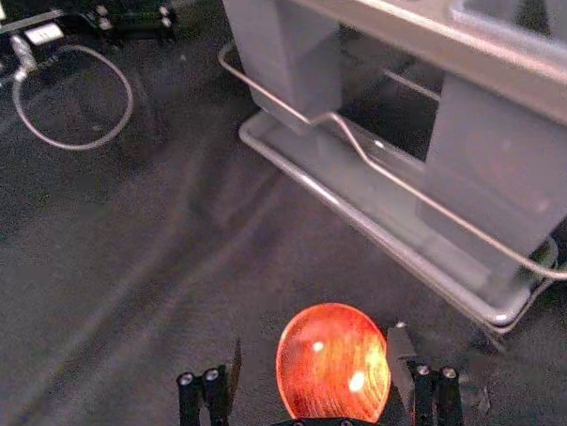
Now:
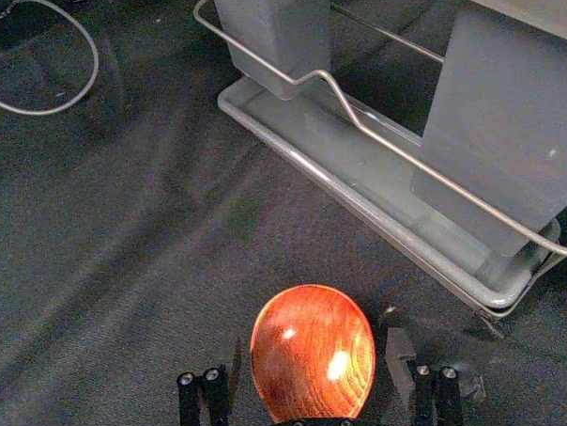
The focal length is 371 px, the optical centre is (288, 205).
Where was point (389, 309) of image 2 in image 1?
[399, 325]
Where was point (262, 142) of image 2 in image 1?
[280, 170]
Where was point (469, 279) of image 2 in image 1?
[472, 297]
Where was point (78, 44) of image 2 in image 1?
[114, 84]
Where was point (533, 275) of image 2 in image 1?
[532, 293]
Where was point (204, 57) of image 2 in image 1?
[226, 92]
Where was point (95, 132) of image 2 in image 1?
[129, 162]
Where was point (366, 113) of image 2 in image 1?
[374, 142]
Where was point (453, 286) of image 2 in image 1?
[458, 303]
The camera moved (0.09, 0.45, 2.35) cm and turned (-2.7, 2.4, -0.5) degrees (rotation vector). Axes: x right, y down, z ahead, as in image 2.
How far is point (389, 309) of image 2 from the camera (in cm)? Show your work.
In image 1: (399, 325)
Lens distortion: small
Without the rotation = (399, 325) rotated by (2.7, -2.4, 0.5) degrees = (380, 306)
Parallax in x = 380 − 389 = -9 px, too small to triangulate
Depth ≈ 20.7 cm
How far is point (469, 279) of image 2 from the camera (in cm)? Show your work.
In image 1: (472, 297)
Lens distortion: small
Without the rotation = (472, 297) rotated by (2.7, -2.4, 0.5) degrees = (451, 279)
Parallax in x = 451 − 469 = -18 px
Pixels from centre = 451 − 288 = 163 px
Depth = (focal length × move right − pixels from centre × move ahead) ÷ parallax = (371 × 0.09 − 163 × 2.35) ÷ (-18) = (33.39 − 383.05) ÷ (-18) = -349.66 ÷ (-18) = 19.4 cm
